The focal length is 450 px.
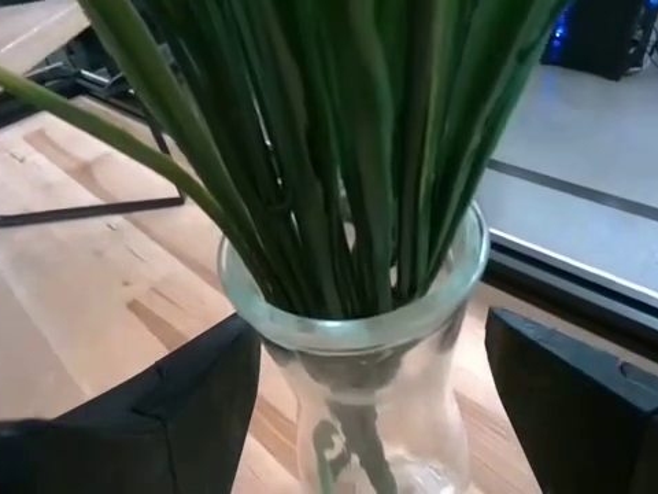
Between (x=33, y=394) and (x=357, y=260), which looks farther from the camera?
(x=33, y=394)

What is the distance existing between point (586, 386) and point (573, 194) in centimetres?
179.1

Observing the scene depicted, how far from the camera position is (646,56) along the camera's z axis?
2.22 metres

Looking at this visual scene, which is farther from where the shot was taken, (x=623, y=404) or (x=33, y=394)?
(x=33, y=394)

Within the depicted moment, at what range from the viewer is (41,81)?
1.902 ft

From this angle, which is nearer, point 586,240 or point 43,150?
point 43,150

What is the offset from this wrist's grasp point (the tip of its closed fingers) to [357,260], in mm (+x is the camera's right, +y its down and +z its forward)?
(-9, -17, -40)

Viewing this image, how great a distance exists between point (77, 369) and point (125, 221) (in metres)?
0.14

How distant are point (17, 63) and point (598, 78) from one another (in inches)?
106.07

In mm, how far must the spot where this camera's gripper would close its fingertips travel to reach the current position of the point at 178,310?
192

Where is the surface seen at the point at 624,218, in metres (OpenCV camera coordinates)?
(1.012, -0.096, 1.484)

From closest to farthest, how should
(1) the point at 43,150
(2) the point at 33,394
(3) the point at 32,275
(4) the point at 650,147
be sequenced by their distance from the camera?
1. (2) the point at 33,394
2. (3) the point at 32,275
3. (1) the point at 43,150
4. (4) the point at 650,147

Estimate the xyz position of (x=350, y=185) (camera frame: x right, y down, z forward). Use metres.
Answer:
(0.003, -0.008, 0.061)

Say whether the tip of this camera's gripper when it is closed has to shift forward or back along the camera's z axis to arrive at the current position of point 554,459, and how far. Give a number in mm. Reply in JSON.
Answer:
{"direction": "back", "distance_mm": 31}

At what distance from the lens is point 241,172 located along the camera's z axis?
6.2 cm

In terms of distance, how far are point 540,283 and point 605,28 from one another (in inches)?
100.65

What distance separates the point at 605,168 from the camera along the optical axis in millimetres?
1704

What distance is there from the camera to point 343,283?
0.07m

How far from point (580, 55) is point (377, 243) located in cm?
279.7

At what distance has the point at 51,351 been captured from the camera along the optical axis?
0.26 m

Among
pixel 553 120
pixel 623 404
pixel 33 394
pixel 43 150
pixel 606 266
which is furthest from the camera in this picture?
pixel 553 120

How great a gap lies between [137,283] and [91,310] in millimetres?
32

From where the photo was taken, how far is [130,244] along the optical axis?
1.064ft

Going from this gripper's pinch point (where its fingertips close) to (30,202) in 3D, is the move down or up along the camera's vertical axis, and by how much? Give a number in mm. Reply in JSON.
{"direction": "up", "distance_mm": 58}

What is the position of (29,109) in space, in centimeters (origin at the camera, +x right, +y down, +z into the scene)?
(-36.9, -16.9, 55.1)

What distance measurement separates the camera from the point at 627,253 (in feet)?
4.49

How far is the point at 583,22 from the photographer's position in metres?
2.23
